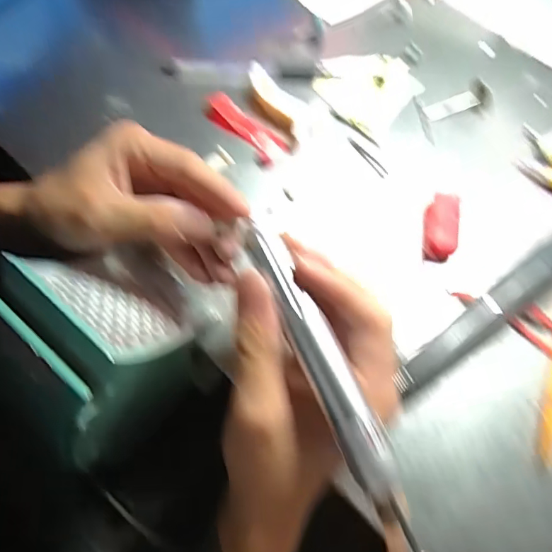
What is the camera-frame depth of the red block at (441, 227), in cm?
29.9
